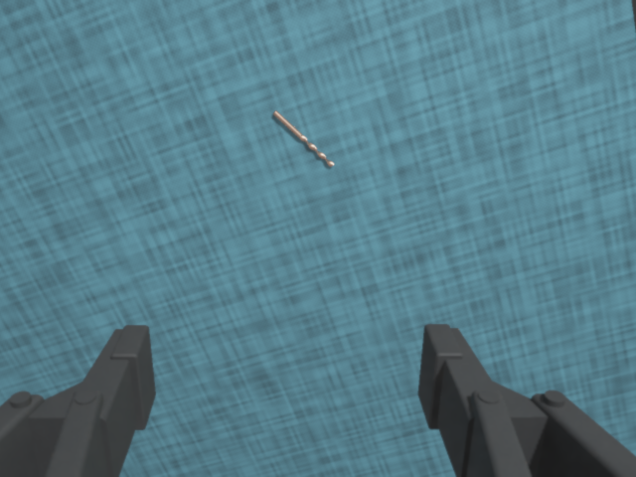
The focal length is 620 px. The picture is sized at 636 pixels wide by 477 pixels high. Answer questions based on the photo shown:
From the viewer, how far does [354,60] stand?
39.6 centimetres

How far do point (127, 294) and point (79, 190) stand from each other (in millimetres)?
87

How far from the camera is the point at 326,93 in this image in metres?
0.404

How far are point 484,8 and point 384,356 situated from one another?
257 mm

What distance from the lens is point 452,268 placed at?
456 millimetres

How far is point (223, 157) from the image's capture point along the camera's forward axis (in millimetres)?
420

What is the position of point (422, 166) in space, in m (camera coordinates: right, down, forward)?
(0.071, -0.049, 0.425)

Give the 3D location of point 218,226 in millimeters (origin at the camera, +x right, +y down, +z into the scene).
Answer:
(-71, -9, 440)

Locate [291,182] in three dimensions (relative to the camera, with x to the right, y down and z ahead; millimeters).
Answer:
(-18, -39, 428)

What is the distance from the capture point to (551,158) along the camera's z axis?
42.4 cm

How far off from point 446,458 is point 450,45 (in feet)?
1.095

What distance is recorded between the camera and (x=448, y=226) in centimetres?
44.2

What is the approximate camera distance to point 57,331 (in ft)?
1.553

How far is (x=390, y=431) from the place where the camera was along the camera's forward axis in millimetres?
515

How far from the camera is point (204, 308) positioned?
46.7cm

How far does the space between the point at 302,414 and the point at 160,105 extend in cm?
27.0

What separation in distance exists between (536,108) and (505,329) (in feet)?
0.545
